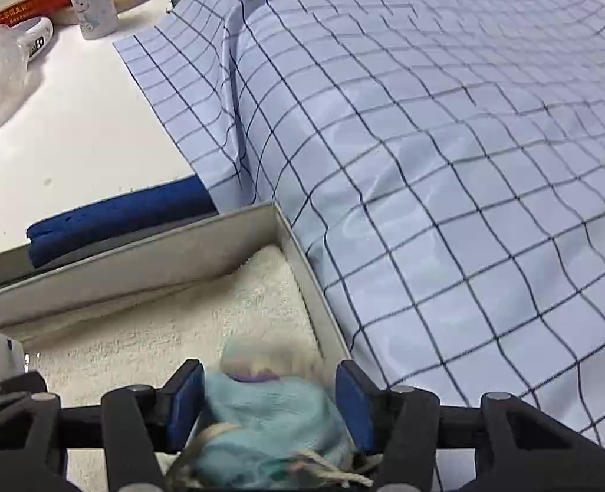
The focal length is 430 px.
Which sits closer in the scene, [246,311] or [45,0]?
[246,311]

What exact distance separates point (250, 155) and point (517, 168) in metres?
0.237

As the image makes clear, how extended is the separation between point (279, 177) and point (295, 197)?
2.9cm

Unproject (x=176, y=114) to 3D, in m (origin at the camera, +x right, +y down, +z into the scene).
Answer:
(-0.135, -0.144, 0.450)

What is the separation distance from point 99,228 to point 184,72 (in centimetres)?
22.8

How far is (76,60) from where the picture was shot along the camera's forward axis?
535 mm

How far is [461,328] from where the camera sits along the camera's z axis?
0.237m

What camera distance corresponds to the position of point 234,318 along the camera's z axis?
1.168 ft

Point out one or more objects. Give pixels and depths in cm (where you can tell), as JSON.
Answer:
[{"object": "pale blue drawstring pouch", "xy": [269, 419]}, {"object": "checked cloth", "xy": [467, 138], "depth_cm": 30.7}]

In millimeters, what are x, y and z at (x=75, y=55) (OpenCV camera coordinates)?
(-327, -285, 544)

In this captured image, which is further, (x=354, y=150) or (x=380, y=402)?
(x=354, y=150)

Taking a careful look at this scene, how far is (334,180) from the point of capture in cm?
31.2

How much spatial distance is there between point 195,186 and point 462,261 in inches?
9.61

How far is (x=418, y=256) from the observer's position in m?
0.265

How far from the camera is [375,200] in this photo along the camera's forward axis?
29.3cm

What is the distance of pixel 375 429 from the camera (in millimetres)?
97

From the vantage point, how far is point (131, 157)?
42.1 centimetres

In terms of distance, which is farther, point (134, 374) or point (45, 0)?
point (45, 0)
